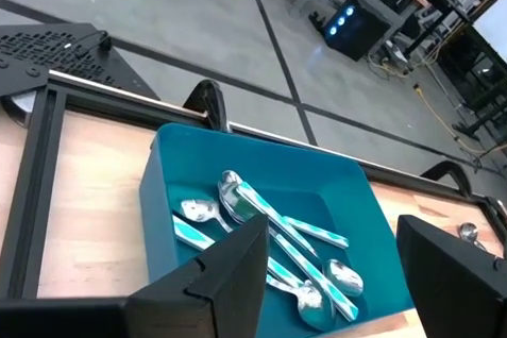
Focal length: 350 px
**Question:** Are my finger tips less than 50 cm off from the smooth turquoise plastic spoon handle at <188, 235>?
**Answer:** yes

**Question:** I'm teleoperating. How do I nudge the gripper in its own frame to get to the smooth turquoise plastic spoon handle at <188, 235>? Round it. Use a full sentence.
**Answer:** Using the gripper's own axes, the move from the fingertips to the smooth turquoise plastic spoon handle at <188, 235> is 11 cm left, 10 cm down and 16 cm forward.

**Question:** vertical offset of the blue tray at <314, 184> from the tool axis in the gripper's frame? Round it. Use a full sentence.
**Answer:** The up/down move of the end effector in its own frame that lines it up with the blue tray at <314, 184> is 11 cm down.

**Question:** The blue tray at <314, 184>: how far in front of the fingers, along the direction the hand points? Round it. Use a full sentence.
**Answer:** The forward distance from the fingertips along the tool axis to the blue tray is 31 cm.

